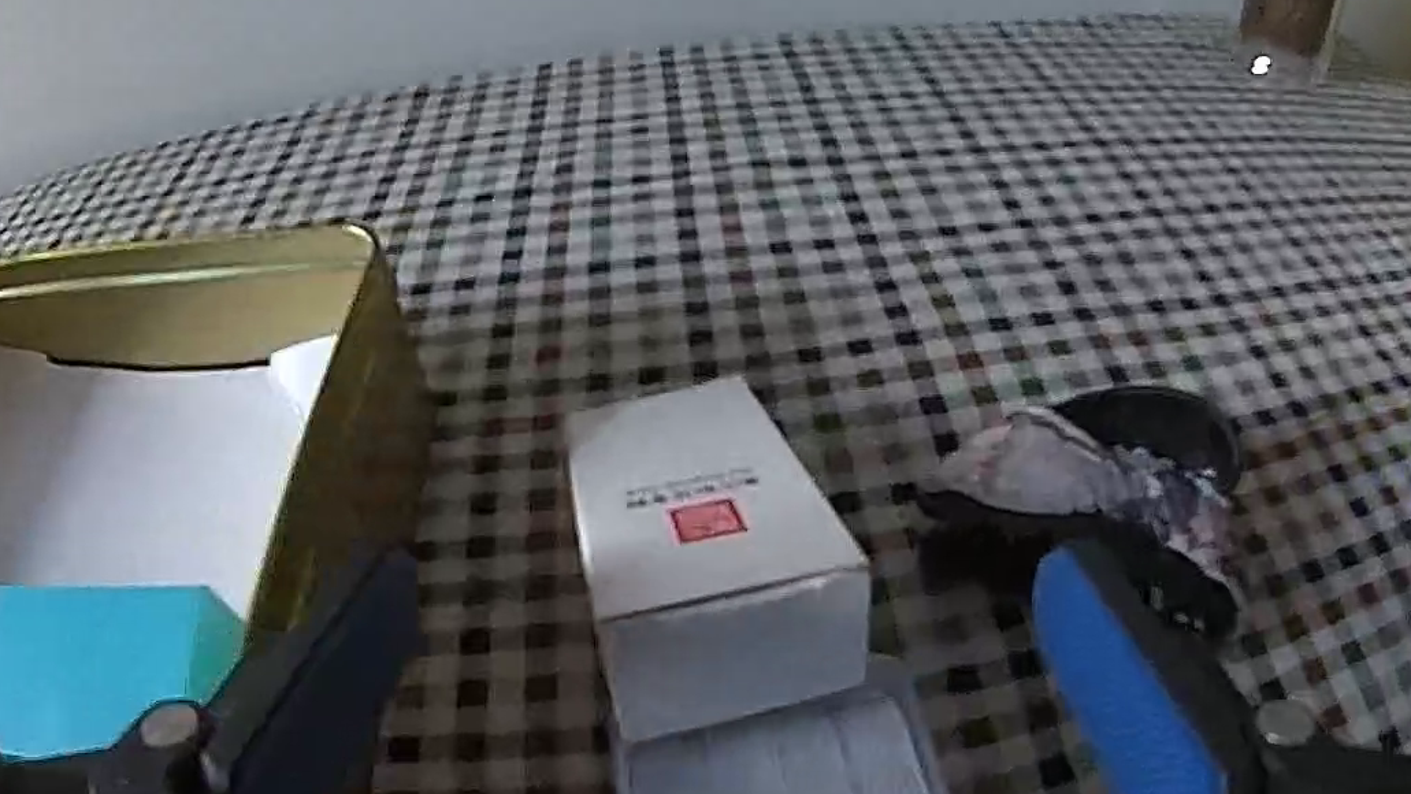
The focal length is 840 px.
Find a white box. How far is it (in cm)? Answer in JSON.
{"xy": [728, 581], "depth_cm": 11.4}
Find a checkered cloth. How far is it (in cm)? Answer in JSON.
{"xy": [910, 229], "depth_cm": 26.1}
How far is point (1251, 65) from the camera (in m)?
0.372
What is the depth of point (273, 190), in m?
0.296
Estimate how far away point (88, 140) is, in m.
0.341
